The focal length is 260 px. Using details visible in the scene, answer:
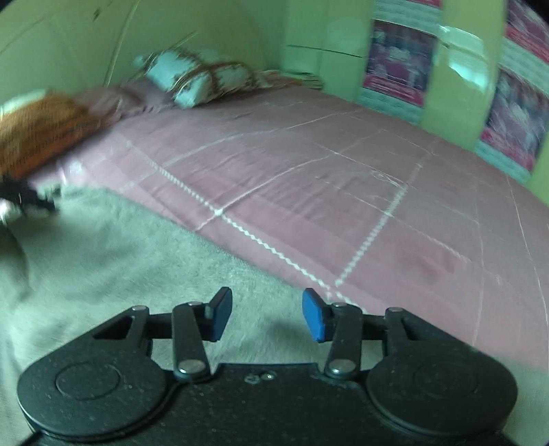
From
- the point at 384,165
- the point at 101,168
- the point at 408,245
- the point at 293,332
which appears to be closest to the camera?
the point at 293,332

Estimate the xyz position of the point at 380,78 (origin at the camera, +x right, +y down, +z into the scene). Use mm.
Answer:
(622, -918, 1222)

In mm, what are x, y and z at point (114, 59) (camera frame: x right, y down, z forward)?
(-648, -695, 690)

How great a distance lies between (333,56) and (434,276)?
5.135 feet

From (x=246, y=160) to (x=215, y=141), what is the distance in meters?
0.107

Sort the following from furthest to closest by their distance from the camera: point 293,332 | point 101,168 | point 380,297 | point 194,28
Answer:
1. point 194,28
2. point 101,168
3. point 380,297
4. point 293,332

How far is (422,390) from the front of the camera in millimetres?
43

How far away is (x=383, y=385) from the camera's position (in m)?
0.047

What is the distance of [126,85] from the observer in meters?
0.756

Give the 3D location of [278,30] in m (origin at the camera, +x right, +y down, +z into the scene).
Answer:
(0.018, -1.348, 1.313)

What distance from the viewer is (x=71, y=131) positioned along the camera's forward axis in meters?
0.409

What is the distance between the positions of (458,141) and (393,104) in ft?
1.492

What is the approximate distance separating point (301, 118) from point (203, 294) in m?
0.590

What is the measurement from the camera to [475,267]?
0.280m

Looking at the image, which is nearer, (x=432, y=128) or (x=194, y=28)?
(x=194, y=28)

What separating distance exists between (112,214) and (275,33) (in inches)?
65.15

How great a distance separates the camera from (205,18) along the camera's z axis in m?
0.875

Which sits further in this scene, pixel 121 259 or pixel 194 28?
pixel 194 28

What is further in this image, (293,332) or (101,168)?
(101,168)

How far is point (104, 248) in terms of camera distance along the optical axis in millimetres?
252

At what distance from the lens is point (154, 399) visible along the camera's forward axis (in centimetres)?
4.1

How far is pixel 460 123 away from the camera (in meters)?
1.073

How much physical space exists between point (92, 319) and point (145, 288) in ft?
0.212
